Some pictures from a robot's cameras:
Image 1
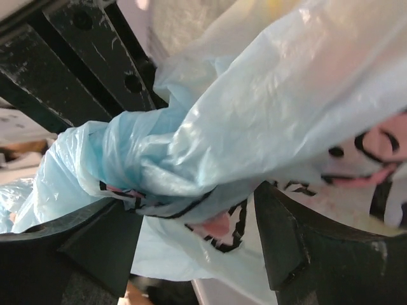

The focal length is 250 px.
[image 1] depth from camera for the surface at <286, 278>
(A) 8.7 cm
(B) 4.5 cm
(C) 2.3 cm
(A) 8.7 cm
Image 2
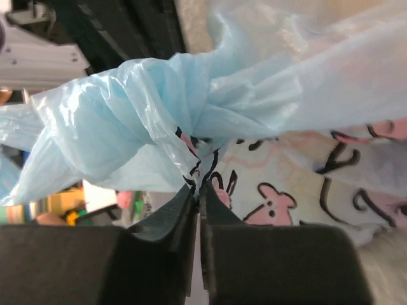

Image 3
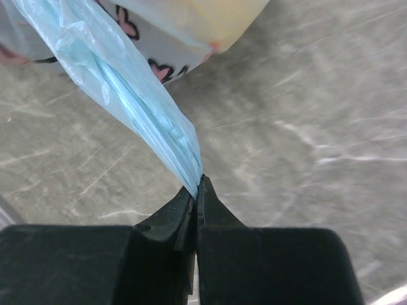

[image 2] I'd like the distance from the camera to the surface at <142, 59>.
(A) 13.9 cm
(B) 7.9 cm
(A) 13.9 cm
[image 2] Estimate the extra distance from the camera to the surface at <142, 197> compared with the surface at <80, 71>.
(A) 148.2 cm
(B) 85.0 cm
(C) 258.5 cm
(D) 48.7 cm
(D) 48.7 cm
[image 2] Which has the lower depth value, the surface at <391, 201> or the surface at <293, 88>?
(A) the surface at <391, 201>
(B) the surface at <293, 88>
(B) the surface at <293, 88>
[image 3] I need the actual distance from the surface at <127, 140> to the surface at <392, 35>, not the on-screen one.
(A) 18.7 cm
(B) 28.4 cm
(B) 28.4 cm
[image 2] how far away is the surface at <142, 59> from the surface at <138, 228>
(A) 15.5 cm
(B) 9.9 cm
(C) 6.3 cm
(B) 9.9 cm
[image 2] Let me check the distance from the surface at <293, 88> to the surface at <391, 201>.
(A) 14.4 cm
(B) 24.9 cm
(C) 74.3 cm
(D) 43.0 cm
(A) 14.4 cm
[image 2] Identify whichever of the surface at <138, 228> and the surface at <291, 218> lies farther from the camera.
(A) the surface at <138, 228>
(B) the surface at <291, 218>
(B) the surface at <291, 218>
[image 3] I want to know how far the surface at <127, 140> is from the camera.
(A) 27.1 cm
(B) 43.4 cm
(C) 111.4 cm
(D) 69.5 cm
(A) 27.1 cm
